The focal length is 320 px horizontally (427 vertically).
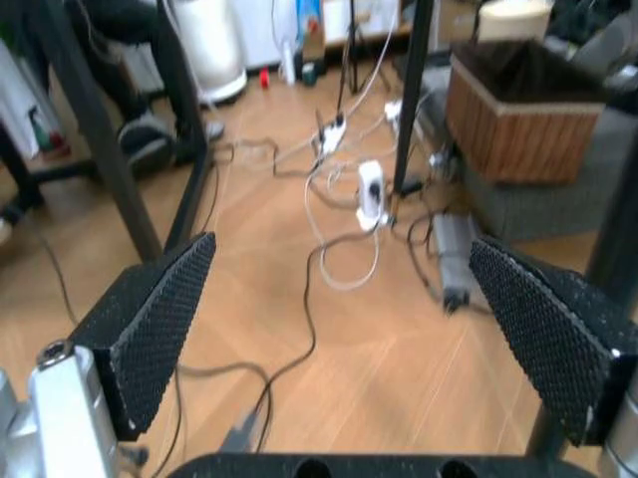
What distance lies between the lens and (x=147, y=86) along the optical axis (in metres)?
2.473

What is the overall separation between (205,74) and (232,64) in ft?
0.630

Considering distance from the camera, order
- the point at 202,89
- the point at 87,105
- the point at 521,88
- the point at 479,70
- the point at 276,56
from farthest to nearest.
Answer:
the point at 276,56
the point at 202,89
the point at 521,88
the point at 479,70
the point at 87,105

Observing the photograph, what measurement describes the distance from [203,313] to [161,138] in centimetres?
82.6

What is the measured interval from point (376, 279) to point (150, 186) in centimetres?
119.4

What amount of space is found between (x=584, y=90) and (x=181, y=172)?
1625 mm

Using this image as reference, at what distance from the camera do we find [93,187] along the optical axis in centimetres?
168.3

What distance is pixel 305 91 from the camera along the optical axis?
7.170 feet

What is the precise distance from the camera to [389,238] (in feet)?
3.700

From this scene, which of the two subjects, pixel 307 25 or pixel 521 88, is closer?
pixel 521 88

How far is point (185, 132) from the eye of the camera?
1.662 metres

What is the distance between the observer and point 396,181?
42.52 inches

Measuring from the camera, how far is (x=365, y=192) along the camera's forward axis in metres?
1.119

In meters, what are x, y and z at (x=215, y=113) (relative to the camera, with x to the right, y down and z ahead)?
(-0.686, -0.623, 2.146)

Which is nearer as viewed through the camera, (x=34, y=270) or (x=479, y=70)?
(x=479, y=70)

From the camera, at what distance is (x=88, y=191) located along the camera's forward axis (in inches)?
65.71

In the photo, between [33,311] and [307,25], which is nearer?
[33,311]

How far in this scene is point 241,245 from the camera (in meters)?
1.216

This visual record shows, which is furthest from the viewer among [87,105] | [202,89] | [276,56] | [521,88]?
[276,56]

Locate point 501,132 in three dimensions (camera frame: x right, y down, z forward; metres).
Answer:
(0.522, -0.224, 0.922)

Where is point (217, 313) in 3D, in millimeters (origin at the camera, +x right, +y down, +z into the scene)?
(-317, 177, 1010)

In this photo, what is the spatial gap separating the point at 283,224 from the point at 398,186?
1.468 ft

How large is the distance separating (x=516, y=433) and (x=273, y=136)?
148.4 cm
